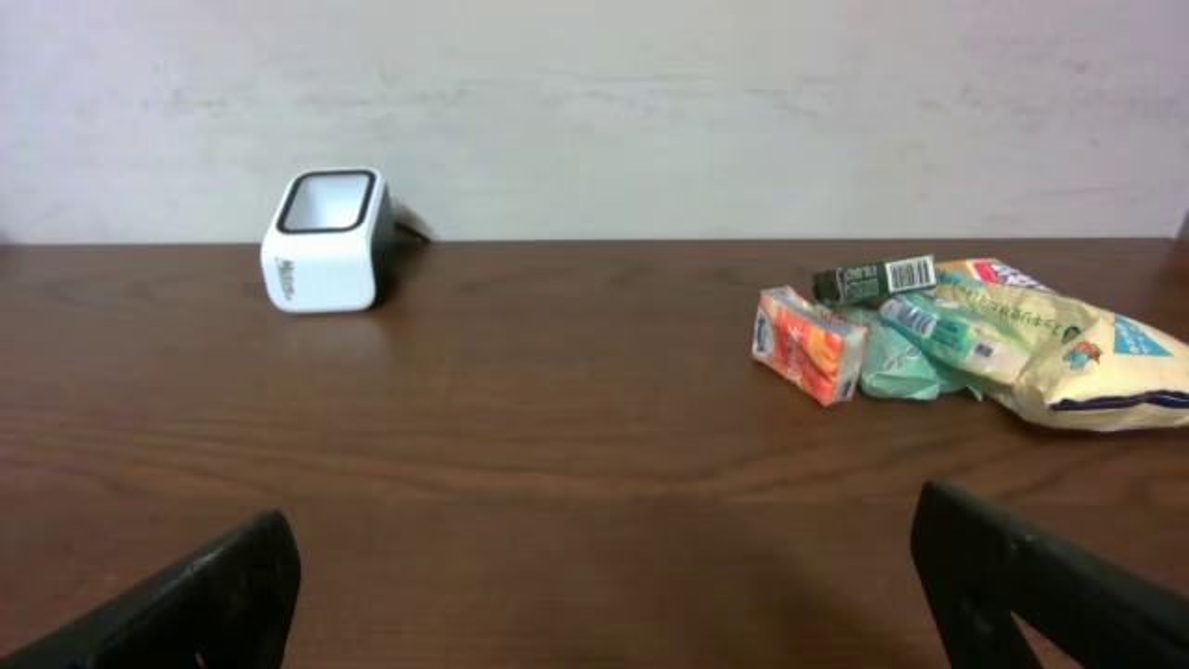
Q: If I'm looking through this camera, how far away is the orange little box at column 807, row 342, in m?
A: 0.368 m.
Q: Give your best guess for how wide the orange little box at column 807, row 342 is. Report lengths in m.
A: 0.048 m.
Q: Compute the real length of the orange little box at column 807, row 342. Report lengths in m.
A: 0.072 m.
